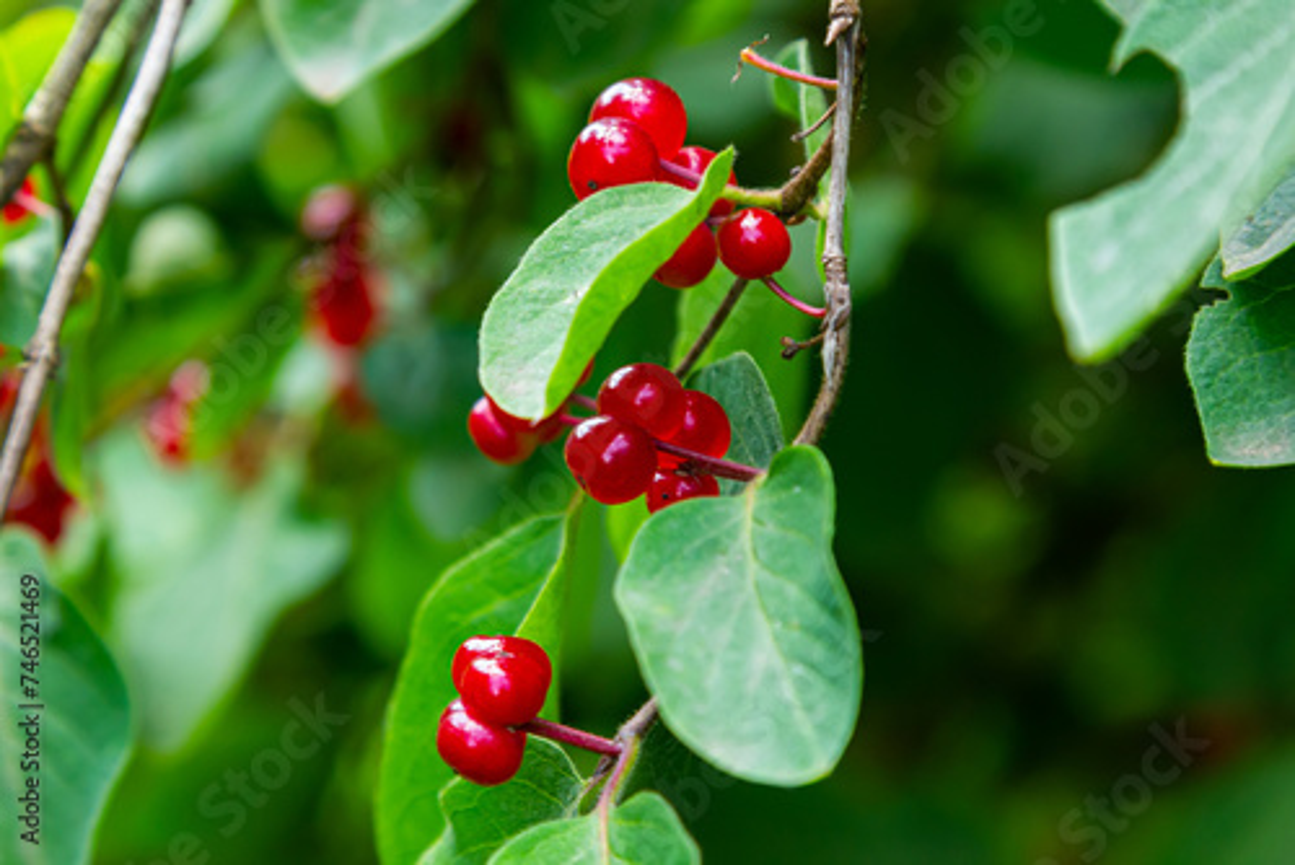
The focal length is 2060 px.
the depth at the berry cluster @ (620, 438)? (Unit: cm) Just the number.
18.4

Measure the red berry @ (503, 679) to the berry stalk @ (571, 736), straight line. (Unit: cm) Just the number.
0.8

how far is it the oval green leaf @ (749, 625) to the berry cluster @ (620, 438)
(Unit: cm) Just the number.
2.8

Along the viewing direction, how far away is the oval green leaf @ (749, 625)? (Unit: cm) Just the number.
16.3

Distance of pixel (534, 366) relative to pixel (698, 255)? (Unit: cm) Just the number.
3.0

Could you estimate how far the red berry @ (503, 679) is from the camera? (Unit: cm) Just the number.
18.1

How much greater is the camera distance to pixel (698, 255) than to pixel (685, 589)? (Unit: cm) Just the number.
2.7

